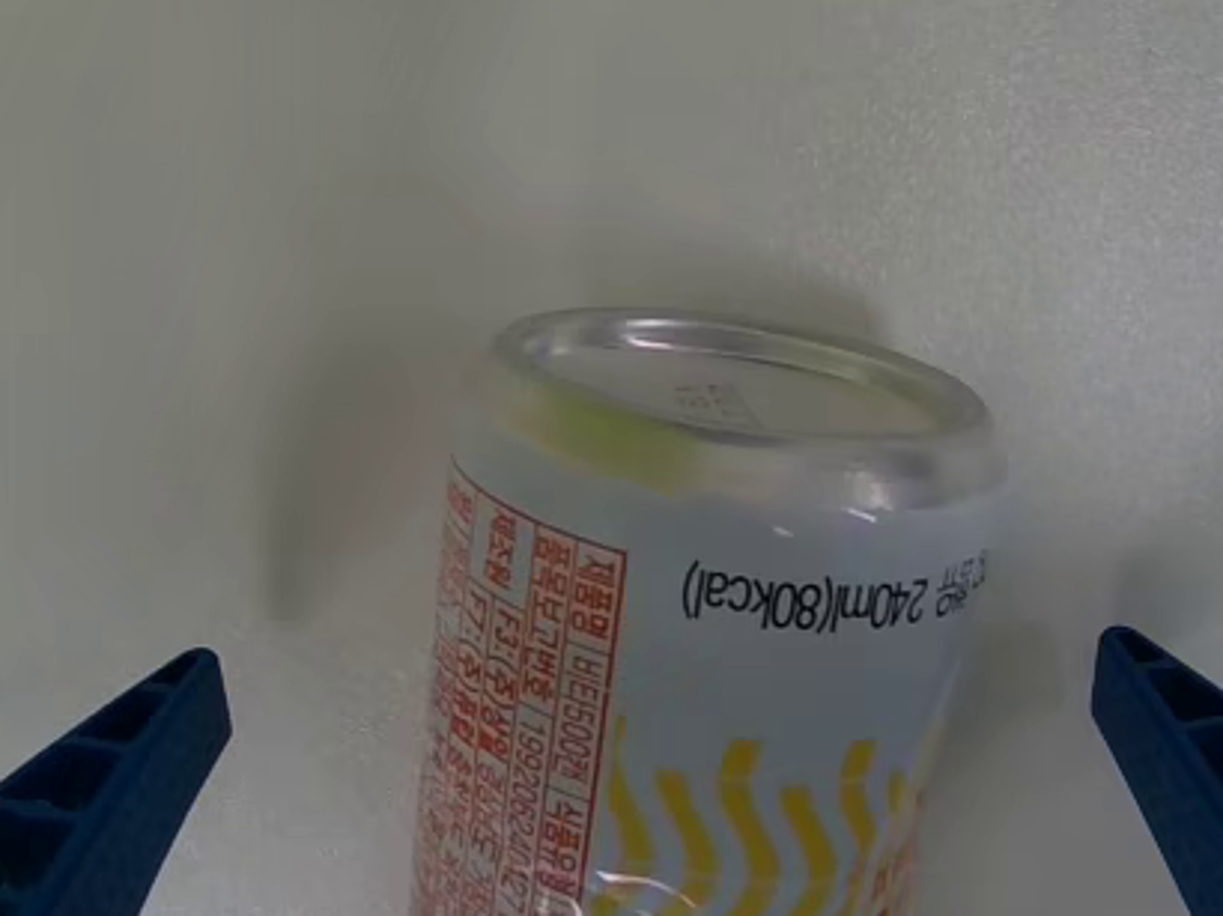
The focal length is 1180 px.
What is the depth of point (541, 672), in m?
0.097
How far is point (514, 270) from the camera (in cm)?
13.7
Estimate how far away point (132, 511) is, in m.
0.146
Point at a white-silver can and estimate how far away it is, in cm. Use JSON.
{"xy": [705, 816], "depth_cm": 9.5}
